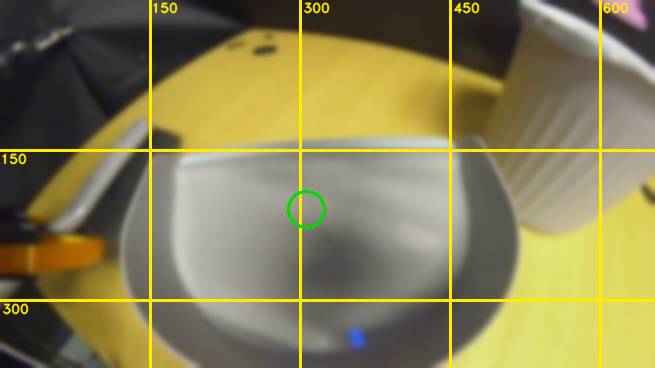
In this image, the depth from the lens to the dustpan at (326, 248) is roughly 0.152m.
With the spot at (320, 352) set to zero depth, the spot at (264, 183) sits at 0.049m.
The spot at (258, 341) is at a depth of 0.124m.
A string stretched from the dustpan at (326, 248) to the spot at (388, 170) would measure 0.060m.
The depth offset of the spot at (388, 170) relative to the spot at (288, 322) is 0.035m.
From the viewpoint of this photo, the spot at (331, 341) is 0.125m away.
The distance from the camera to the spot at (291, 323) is 0.131m.
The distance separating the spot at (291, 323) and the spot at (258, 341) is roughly 0.020m.
